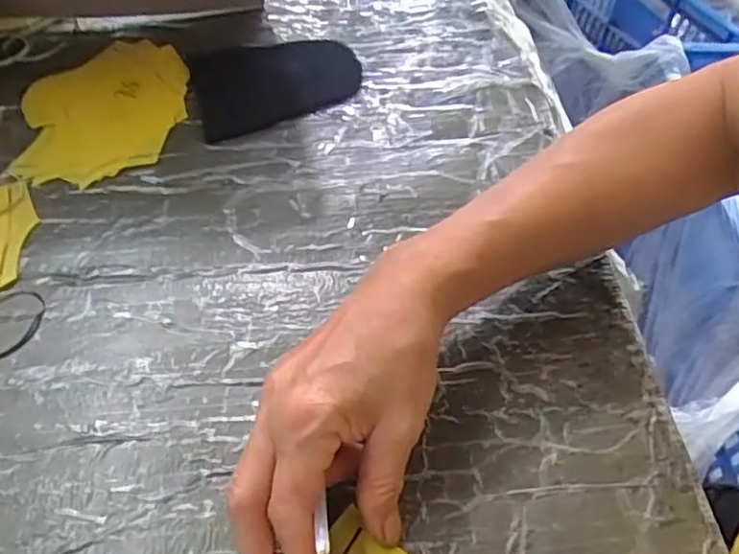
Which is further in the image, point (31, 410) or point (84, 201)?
point (84, 201)

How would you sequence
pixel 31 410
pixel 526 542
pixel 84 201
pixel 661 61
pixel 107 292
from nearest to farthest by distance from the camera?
pixel 526 542 < pixel 31 410 < pixel 107 292 < pixel 84 201 < pixel 661 61

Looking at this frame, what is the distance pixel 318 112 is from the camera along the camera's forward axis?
46.1 cm

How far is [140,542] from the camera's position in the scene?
0.291 meters

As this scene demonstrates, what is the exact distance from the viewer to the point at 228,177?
422 millimetres

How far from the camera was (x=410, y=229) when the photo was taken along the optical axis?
399mm

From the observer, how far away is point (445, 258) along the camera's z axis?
29.0cm

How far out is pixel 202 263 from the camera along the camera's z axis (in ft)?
1.257

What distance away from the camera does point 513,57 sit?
493 millimetres

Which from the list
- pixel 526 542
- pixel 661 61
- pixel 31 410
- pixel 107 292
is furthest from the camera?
pixel 661 61

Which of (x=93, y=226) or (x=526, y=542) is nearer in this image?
(x=526, y=542)

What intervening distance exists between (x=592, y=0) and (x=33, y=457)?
1.073 m

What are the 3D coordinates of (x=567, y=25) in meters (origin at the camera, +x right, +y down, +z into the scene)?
(0.265, -0.336, 0.854)

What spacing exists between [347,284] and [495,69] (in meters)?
0.222

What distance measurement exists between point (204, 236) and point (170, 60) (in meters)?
0.175

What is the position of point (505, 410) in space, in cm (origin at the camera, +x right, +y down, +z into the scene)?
(7.0, 6.9, 32.8)

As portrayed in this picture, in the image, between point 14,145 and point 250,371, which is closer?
point 250,371

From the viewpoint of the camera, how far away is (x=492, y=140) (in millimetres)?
442

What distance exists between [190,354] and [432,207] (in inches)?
6.81

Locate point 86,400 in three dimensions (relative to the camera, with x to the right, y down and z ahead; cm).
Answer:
(-14.7, 6.4, 33.2)

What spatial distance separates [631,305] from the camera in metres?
0.371

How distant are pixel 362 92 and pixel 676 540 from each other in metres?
0.347

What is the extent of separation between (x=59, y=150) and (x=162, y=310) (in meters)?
0.159
